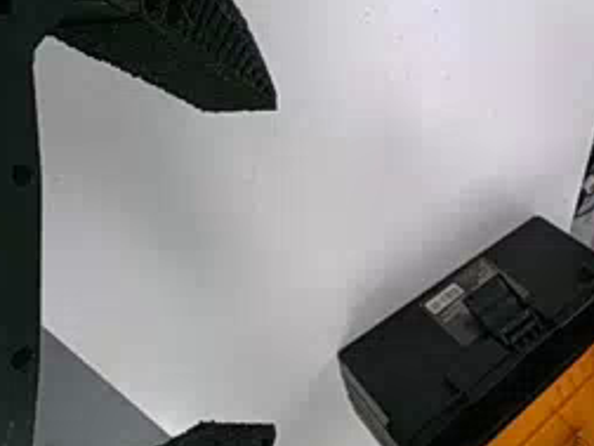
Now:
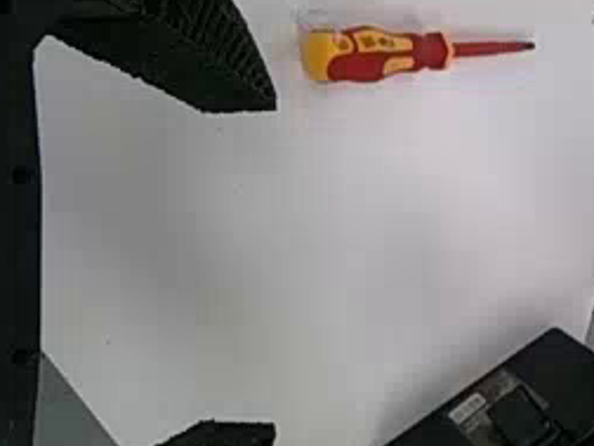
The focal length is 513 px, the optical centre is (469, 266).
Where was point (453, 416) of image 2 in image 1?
[430, 306]
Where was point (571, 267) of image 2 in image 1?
[552, 150]
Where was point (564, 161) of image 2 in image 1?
[541, 21]
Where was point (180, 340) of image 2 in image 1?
[102, 219]
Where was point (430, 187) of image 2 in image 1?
[382, 44]
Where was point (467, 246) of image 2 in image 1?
[433, 120]
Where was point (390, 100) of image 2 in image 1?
out of view
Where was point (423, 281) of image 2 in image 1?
[384, 159]
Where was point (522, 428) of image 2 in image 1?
[500, 316]
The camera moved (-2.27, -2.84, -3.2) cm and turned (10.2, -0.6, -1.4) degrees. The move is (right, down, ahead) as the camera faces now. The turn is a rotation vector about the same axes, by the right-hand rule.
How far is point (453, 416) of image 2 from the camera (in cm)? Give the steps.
In image 1: (430, 306)
Lens distortion: small
Corrected for the turn = (430, 306) rotated by (-10.2, 0.6, 1.4) degrees = (432, 399)
Disparity in x = 432 - 453 = -21 px
Pixels from centre = 432 - 469 = -37 px
Depth = (focal length * move right - pixels from centre * move ahead) / disparity = (513 * (-2.27) - (-37) * (-3.2)) / (-21) = (-1164.51 - 118.4) / (-21) = -1282.91 / (-21) = 61.1 cm
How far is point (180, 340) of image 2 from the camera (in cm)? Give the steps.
In image 1: (102, 219)
Lens distortion: small
Corrected for the turn = (102, 219) rotated by (-10.2, 0.6, 1.4) degrees = (111, 302)
Disparity in x = 111 - 180 = -69 px
Pixels from centre = 111 - 469 = -358 px
Depth = (focal length * move right - pixels from centre * move ahead) / disparity = (513 * (-2.27) - (-358) * (-3.2)) / (-69) = (-1164.51 - 1145.6) / (-69) = -2310.11 / (-69) = 33.5 cm
